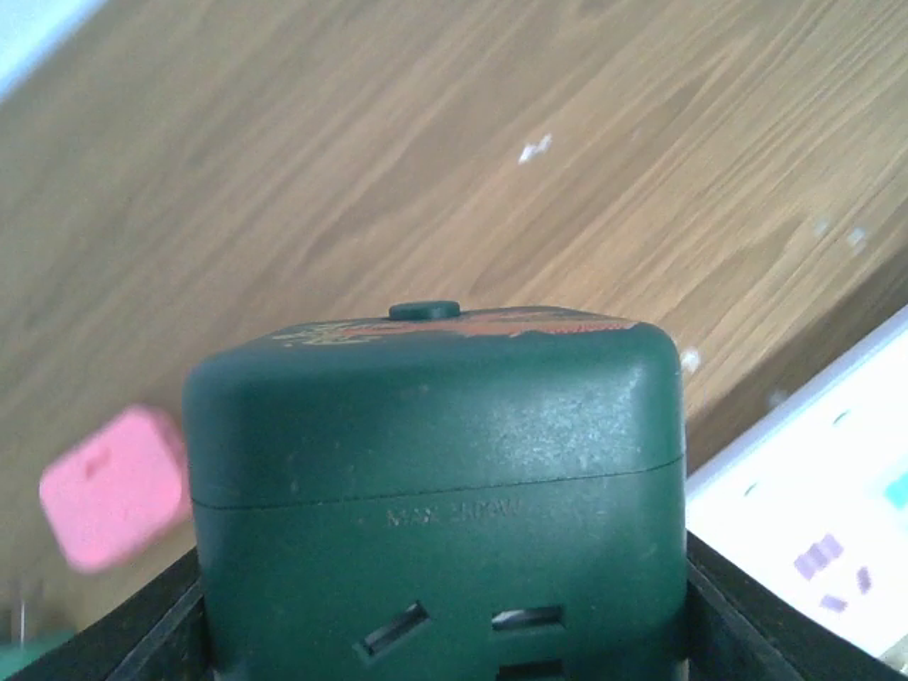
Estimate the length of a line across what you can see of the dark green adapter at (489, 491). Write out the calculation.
Real size ≈ 5.3 cm
Opposite edges: (192, 491), (683, 491)
Size in pixels = 683 - 192 = 491 px
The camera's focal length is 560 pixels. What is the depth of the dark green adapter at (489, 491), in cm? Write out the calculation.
Distance from the camera = focal length × real size / size in pixels = 560 × 5.3 / 491 = 6.0 cm
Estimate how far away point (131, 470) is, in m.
0.254
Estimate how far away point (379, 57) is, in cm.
29.3
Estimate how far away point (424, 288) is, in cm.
26.7
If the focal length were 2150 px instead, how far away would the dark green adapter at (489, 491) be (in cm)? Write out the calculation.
Distance from the camera = focal length × real size / size in pixels = 2150 × 5.3 / 491 = 23.2 cm
